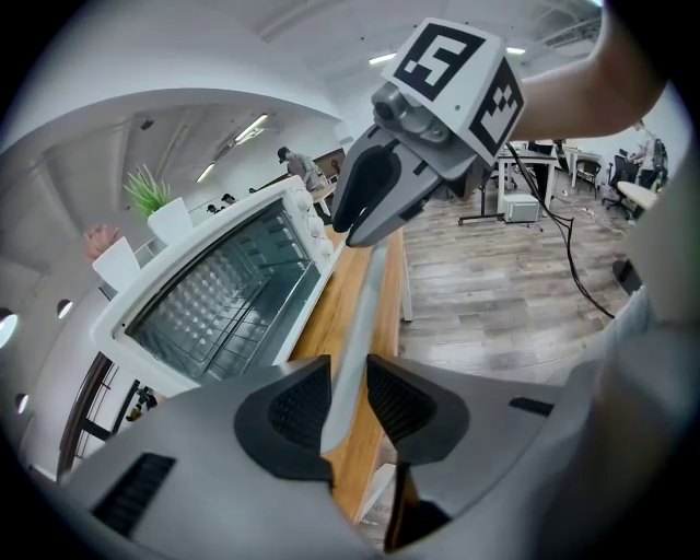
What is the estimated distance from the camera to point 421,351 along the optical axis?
914 millimetres

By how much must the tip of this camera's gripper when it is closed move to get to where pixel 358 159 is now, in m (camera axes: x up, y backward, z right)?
(0.168, -0.029, 0.001)

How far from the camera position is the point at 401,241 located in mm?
494

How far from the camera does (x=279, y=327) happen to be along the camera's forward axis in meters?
0.334

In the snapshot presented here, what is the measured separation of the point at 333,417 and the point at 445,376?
6.9 cm

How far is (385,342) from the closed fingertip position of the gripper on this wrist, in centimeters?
17.2

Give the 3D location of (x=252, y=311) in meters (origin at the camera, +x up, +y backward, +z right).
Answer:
(-0.092, -0.412, -0.266)

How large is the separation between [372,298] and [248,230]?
37.5 cm

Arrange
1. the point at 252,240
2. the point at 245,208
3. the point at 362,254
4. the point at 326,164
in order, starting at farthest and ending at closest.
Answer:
the point at 326,164 > the point at 362,254 > the point at 252,240 > the point at 245,208

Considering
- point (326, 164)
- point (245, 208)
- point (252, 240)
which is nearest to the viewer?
point (245, 208)

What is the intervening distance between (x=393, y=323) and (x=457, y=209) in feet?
8.409

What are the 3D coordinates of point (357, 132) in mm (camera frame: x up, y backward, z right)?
(4141, -3809, 236)

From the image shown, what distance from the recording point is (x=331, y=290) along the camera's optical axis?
1.362 ft

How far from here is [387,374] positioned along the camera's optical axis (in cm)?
7.6

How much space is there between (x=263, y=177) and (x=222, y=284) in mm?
5791

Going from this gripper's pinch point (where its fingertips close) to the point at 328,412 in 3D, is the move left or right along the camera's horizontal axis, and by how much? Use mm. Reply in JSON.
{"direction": "left", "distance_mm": 20}

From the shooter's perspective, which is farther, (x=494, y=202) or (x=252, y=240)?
(x=494, y=202)

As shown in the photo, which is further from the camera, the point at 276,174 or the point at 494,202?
the point at 276,174

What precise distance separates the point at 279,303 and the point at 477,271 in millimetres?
1485

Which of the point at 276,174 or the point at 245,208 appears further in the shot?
the point at 276,174

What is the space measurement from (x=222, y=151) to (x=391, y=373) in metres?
6.254

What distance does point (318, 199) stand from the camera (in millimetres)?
2011

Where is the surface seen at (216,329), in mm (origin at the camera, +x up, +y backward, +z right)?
(-134, -347, -342)

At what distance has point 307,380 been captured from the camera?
7.1 cm

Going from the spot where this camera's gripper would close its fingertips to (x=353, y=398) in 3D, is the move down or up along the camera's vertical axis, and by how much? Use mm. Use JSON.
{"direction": "down", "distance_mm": 26}

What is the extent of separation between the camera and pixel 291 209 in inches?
12.11

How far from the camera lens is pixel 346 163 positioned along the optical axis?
0.150m
